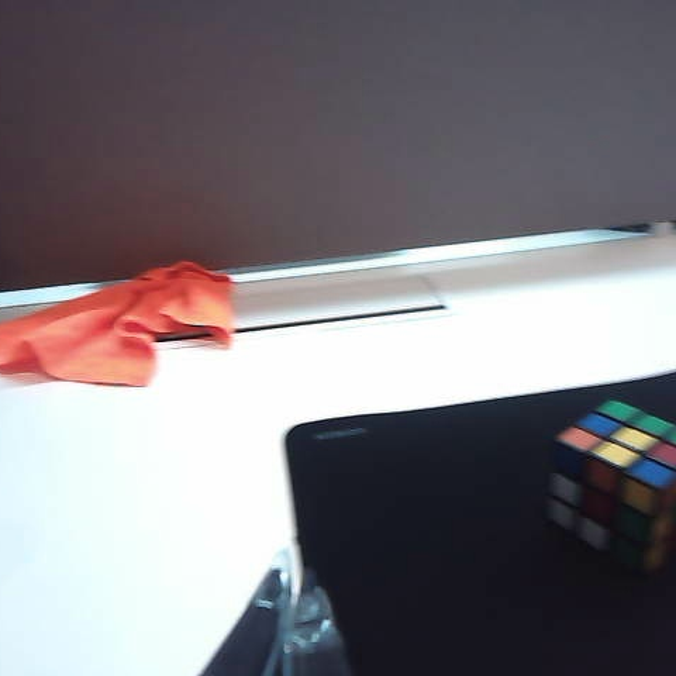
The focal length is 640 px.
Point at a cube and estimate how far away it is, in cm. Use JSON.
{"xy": [631, 472], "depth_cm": 31.2}
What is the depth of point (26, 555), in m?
0.365
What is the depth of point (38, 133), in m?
0.611
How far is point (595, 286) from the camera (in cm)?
67.1
